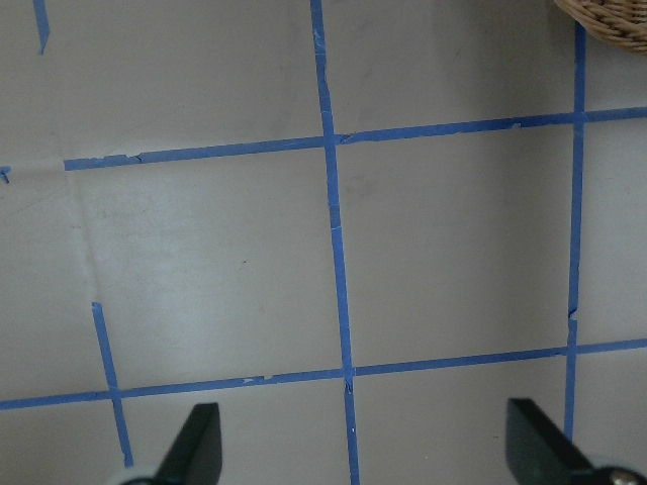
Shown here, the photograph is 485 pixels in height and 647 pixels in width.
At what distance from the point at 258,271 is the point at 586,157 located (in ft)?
1.102

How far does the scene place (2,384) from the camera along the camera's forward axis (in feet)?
1.596

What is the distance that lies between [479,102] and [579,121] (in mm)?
98

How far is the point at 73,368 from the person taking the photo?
1.588ft

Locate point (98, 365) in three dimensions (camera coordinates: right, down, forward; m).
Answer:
(-0.234, 0.127, 0.484)

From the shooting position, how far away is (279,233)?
0.458m

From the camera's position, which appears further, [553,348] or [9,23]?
[553,348]

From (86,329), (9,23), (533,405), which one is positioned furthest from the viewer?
(86,329)

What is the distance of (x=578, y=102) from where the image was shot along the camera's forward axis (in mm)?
438

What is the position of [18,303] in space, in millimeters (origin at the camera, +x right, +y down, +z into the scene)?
(-306, 61, 467)

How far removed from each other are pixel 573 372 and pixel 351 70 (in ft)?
1.274

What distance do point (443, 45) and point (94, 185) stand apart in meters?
0.347

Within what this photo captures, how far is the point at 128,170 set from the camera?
0.441 meters

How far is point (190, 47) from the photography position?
41.9 centimetres

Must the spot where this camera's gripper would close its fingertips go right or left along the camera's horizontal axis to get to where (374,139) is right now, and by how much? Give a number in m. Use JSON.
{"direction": "right", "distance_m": 0.034}

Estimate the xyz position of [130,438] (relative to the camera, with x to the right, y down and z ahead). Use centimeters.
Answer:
(-20.9, 21.0, 50.4)

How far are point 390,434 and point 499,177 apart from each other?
0.295 m

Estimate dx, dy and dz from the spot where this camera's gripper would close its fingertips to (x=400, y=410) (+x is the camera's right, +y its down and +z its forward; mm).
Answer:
(69, 123, 344)

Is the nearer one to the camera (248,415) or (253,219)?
(253,219)

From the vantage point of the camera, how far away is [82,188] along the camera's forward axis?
44.4 cm

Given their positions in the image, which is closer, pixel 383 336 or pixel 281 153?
pixel 281 153

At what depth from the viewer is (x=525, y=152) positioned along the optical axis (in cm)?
44.7

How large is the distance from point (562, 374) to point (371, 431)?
21.3 cm

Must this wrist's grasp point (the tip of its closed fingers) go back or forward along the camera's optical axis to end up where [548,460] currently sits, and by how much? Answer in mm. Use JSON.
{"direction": "back", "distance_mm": 43}

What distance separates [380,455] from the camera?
51.6 centimetres

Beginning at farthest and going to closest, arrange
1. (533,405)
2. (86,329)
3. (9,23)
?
(86,329) → (9,23) → (533,405)

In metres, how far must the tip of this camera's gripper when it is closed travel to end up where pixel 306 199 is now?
0.309
